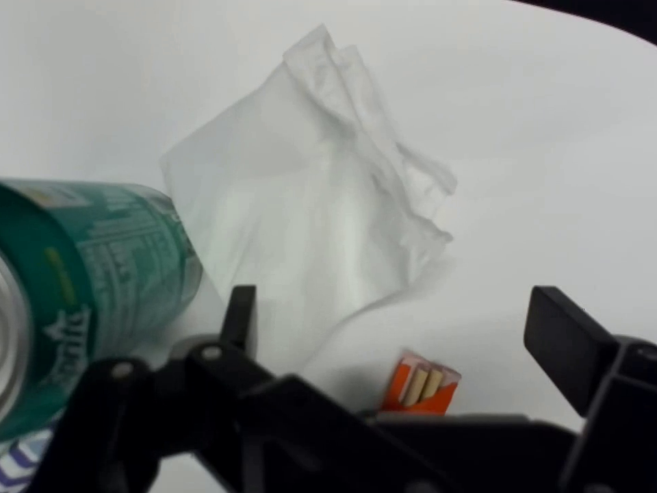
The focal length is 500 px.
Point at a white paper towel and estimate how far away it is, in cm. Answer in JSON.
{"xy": [306, 196], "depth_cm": 18.8}
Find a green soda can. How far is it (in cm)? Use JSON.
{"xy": [23, 274], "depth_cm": 10.3}
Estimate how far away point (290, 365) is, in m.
0.197
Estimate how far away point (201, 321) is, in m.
0.227
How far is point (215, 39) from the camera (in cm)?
21.4
